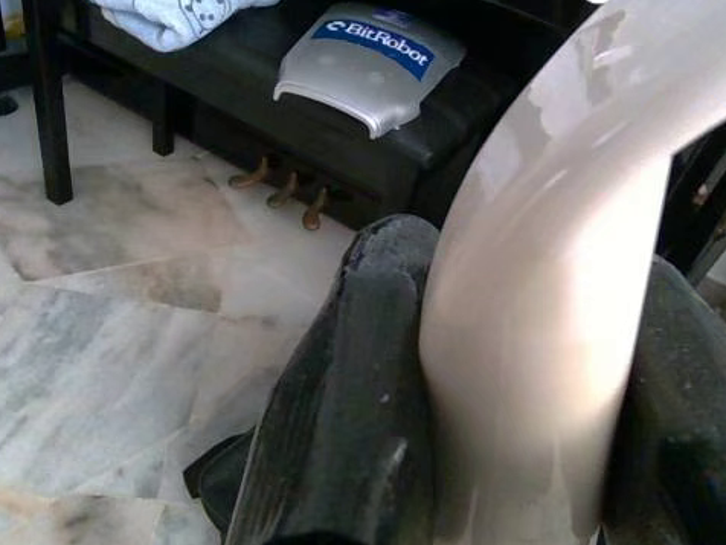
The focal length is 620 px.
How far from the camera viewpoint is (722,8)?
0.058 meters

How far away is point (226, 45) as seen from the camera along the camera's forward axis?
730 mm

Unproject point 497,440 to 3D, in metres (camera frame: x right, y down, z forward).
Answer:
(0.014, 0.017, 0.062)

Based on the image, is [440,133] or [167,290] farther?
[167,290]

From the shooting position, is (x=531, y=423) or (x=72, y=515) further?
(x=72, y=515)

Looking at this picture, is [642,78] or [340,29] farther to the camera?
[340,29]

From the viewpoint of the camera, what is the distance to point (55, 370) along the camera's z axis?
89.6 centimetres

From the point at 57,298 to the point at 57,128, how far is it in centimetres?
28.6

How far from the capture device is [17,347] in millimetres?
910

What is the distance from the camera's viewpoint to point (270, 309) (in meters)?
1.044

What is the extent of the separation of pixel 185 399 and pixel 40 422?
18.0cm

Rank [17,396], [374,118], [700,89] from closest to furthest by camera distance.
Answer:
[700,89]
[374,118]
[17,396]

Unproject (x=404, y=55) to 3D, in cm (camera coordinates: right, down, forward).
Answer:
(5.0, -25.5, 71.1)

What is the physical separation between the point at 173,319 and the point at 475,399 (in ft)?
3.217

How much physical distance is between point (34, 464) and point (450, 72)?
70.9 centimetres

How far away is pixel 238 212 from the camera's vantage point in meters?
1.207

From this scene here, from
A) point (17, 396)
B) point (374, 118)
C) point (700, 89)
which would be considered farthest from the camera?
point (17, 396)

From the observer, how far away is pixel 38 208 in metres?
1.111

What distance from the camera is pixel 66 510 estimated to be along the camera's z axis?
2.555 feet

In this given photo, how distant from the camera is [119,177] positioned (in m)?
1.212

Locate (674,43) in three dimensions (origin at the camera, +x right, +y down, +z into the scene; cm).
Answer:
(3.2, -2.3, 6.0)

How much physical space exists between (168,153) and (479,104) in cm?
78.4

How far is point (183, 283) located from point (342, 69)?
0.522m
